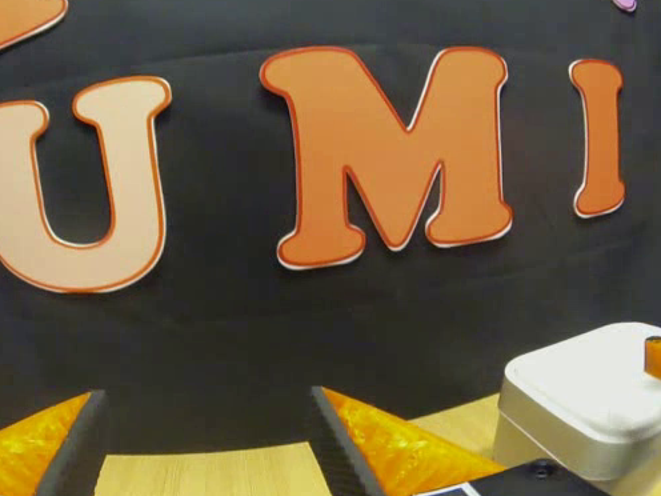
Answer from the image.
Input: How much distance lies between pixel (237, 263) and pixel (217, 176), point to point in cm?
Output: 12.9 cm.
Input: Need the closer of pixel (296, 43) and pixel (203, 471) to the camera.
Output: Pixel (296, 43).
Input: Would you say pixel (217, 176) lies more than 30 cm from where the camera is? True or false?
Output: True.
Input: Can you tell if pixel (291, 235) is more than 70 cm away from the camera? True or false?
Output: False.
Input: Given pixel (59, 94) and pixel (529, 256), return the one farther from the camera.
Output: Pixel (529, 256).
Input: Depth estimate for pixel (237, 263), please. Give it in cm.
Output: 53.8 cm.
